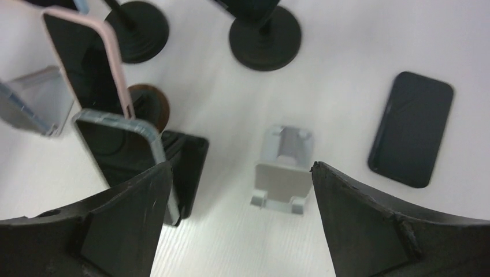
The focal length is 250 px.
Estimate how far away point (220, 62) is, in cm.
38.4
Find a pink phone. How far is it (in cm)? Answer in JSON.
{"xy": [82, 36], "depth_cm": 22.5}
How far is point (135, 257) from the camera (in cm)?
10.0
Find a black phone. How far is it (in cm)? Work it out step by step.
Location: (412, 126)
Opposite edges: (381, 120), (441, 138)
Apparent size = sqrt((441 - 381)^2 + (138 - 120)^2) = 63 px
Physical size ≈ 7.7 cm
Depth = focal length * physical size / apparent size = 250 * 7.7 / 63 = 30.6 cm
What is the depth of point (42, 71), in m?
0.36
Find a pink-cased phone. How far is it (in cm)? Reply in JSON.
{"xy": [56, 11], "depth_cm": 22.1}
